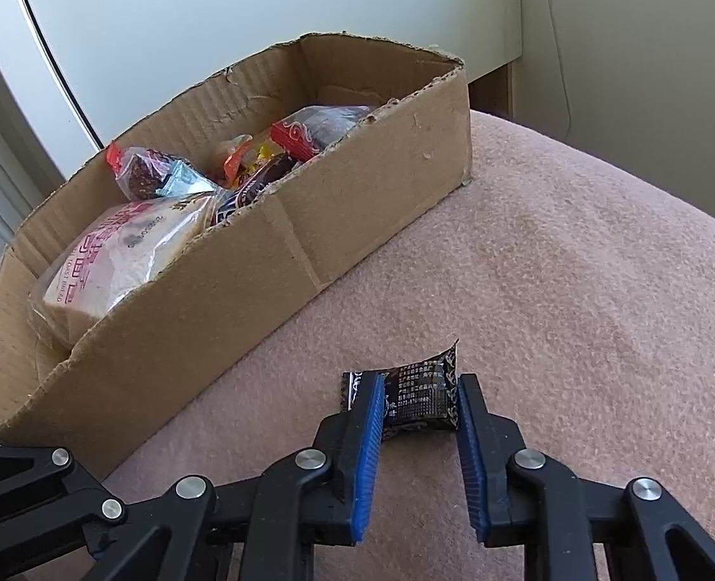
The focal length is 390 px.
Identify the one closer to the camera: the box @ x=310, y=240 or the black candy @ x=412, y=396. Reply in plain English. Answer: Between the box @ x=310, y=240 and the black candy @ x=412, y=396, the one more in the foreground is the black candy.
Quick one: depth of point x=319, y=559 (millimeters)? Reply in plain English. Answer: From the lens, point x=319, y=559 is about 105 millimeters away.
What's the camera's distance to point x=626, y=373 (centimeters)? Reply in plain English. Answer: From the lens, point x=626, y=373 is about 11.1 centimeters away.
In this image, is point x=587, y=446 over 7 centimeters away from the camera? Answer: yes
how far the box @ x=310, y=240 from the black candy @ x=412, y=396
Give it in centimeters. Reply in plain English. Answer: Between the box @ x=310, y=240 and the black candy @ x=412, y=396, the distance is 6.6 centimeters.
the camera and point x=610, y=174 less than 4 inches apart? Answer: no
